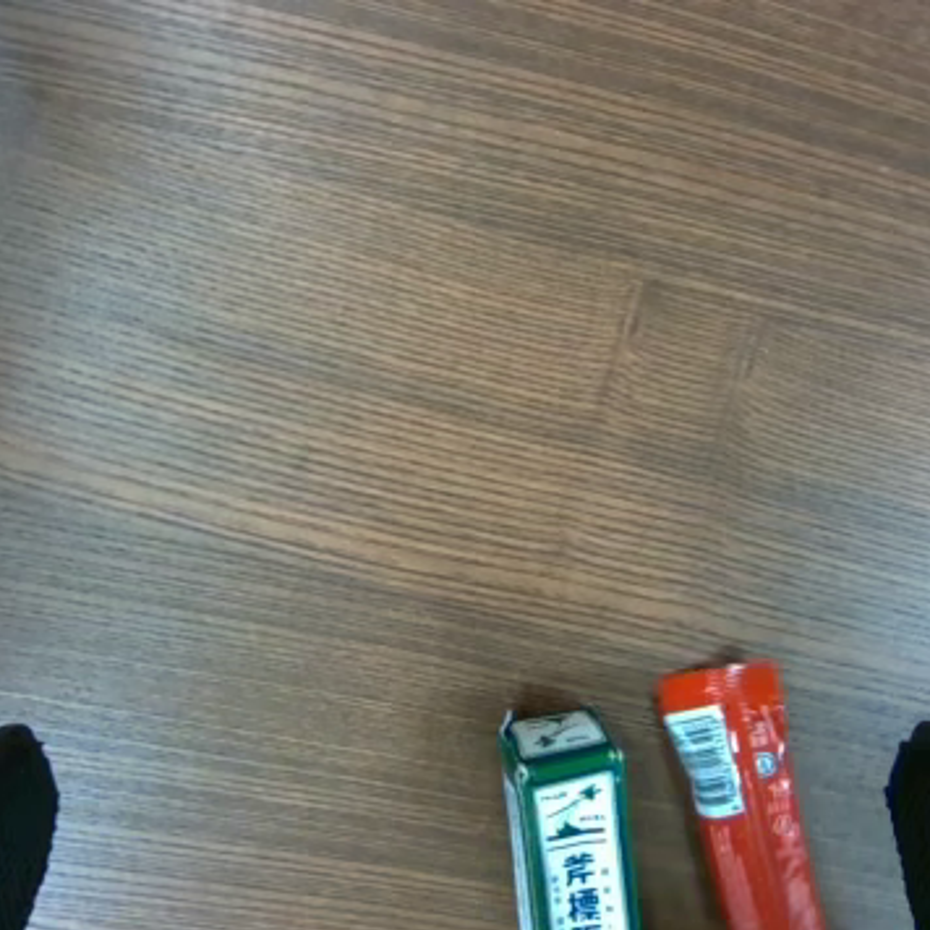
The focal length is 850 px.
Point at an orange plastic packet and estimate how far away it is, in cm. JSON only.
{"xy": [722, 704], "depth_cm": 24.8}
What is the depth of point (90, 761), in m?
0.236
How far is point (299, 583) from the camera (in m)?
0.237
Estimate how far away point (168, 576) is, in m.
0.233
